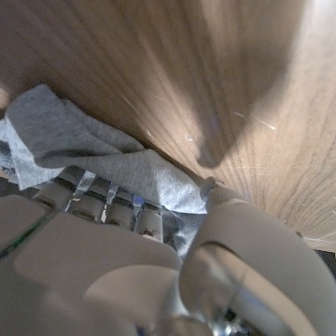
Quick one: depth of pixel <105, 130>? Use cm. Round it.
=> approximately 10 centimetres
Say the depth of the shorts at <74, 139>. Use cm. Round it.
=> approximately 10 centimetres
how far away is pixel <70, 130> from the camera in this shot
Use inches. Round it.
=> approximately 4 inches
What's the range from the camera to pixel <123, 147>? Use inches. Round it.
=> approximately 4 inches
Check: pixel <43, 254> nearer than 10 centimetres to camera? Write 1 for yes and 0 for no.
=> 1
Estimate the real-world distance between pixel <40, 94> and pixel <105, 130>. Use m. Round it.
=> approximately 0.03 metres
